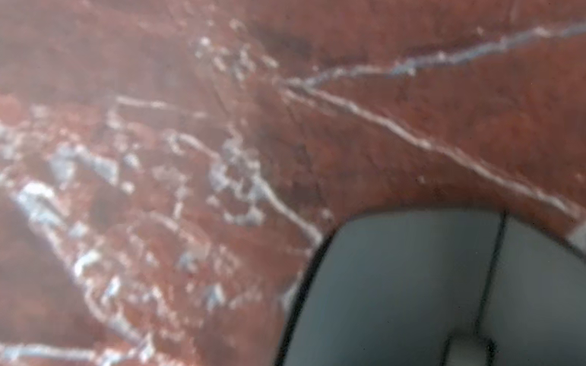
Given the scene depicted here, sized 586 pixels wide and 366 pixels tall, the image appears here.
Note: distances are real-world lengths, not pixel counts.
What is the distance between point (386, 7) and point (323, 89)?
1.6 cm

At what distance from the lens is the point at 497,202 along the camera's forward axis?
80 mm

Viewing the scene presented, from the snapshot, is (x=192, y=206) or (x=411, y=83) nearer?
(x=411, y=83)

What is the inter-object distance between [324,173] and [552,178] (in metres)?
0.038

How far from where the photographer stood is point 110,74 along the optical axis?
3.85 inches

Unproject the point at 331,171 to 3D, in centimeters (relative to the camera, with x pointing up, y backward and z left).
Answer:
(0.2, -8.9, -0.7)

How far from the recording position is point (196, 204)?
0.102 metres

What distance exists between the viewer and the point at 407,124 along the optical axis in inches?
3.18

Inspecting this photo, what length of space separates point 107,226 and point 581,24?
92 millimetres

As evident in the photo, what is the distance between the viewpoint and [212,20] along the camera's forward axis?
3.41 inches

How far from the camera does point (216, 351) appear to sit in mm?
116

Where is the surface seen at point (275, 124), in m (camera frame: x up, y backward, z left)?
(0.009, -0.090, 0.002)

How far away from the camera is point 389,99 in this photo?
0.080 m

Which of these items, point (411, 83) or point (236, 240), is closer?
point (411, 83)

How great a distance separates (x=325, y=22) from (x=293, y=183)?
0.027m

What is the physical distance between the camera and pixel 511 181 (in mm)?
78

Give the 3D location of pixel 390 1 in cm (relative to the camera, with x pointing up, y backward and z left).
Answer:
(2.5, -7.5, -1.4)

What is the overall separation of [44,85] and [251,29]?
0.040 m

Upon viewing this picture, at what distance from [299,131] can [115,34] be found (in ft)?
0.108

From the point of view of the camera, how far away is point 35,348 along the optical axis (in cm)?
13.4

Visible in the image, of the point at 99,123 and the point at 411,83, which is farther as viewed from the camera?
the point at 99,123
